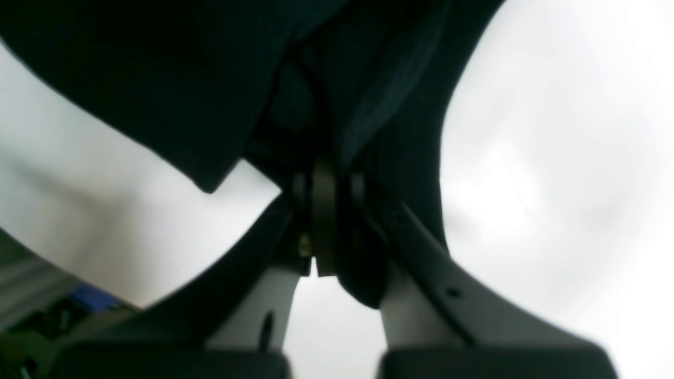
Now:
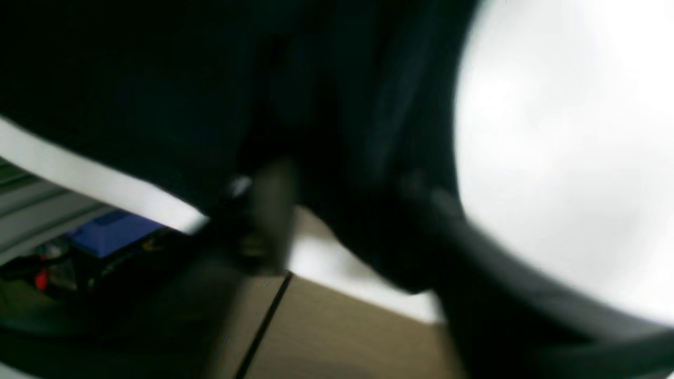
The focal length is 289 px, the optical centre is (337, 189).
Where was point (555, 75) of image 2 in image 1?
[513, 242]
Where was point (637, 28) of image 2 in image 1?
[573, 217]
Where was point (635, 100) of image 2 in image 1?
[572, 265]
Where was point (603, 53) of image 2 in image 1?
[548, 231]
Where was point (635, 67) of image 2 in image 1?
[571, 243]
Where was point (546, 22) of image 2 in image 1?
[508, 206]
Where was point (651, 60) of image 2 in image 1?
[583, 239]
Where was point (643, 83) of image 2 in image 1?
[578, 254]
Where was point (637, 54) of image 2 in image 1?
[573, 234]
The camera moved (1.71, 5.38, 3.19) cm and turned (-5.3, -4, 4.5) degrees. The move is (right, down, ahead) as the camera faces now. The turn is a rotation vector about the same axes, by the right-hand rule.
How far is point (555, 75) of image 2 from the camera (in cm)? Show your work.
Same point in image 1: (513, 242)
Lens distortion: small
With the camera's turn undone = (513, 242) rotated by (5.3, 4, -4.5) degrees = (543, 201)
Parallax in y = 201 - 75 = 126 px
Pixels from centre = 201 - 189 = 12 px
Depth = (focal length × move down - pixels from centre × move ahead) / parallax = (289 × 5.38 - 12 × 3.19) / 126 = (1554.82 - 38.28) / 126 = 1516.54 / 126 = 12.0 cm
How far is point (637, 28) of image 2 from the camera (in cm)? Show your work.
Same point in image 1: (573, 217)
Lens distortion: too large to triangulate
Depth ≈ 11.0 cm
